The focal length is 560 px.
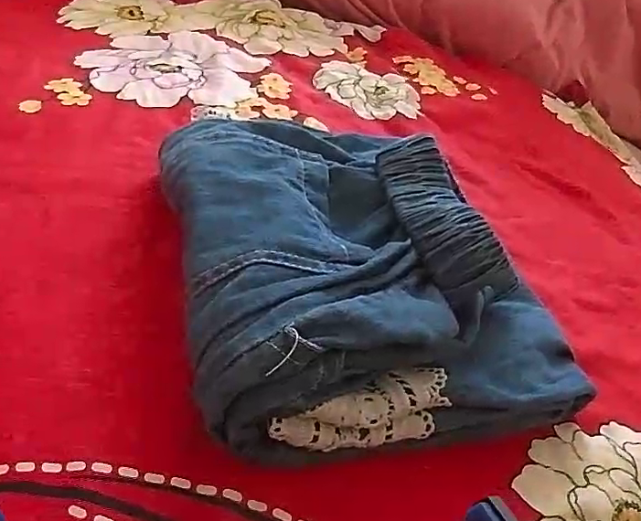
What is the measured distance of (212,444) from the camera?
18.4cm

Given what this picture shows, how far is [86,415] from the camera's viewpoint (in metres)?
0.179

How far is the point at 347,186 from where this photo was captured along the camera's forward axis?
0.873ft

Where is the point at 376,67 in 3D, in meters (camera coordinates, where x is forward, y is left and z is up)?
(0.559, -0.062, 0.201)

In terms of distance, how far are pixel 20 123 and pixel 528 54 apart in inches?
23.95

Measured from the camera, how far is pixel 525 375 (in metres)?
0.224

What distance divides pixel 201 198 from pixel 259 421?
95mm

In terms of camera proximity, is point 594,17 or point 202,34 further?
point 594,17

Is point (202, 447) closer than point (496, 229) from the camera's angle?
Yes

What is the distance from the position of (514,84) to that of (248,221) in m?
0.559

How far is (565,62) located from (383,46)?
0.870ft

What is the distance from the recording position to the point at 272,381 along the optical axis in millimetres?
166

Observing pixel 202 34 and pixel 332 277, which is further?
pixel 202 34

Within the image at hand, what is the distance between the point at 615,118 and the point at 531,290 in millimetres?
535

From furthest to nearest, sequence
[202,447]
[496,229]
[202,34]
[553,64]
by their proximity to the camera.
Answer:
[553,64], [202,34], [496,229], [202,447]

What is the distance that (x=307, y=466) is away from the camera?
18.8cm

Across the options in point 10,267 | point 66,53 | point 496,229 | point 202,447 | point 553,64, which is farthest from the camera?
point 553,64

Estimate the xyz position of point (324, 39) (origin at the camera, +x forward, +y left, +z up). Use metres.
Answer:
(0.596, -0.011, 0.247)

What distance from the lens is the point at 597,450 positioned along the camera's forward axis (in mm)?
233

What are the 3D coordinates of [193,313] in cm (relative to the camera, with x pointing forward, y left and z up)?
(18.7, 4.3, -1.8)

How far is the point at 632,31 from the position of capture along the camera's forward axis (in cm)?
66.5

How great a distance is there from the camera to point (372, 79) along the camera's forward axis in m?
0.512

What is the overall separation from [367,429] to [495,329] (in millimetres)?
84
